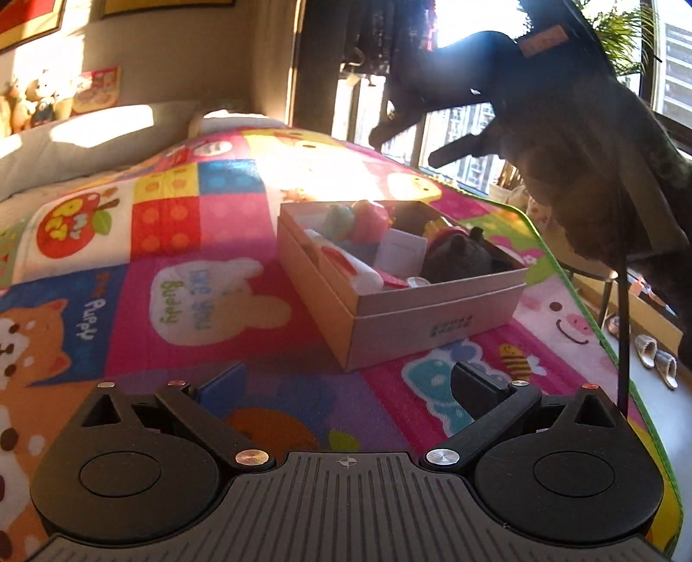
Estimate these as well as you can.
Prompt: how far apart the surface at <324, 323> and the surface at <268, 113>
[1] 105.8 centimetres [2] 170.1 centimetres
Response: 1

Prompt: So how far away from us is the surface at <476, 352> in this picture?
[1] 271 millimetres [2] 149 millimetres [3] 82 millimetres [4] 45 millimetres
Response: 1

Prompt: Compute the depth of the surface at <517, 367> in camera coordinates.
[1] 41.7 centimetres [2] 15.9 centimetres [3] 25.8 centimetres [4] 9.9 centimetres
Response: 3

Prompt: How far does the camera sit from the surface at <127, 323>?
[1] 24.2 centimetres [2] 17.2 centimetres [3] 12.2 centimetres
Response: 1

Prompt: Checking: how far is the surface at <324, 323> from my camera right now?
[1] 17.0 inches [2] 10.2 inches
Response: 2

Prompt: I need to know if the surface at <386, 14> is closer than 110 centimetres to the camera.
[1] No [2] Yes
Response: 1

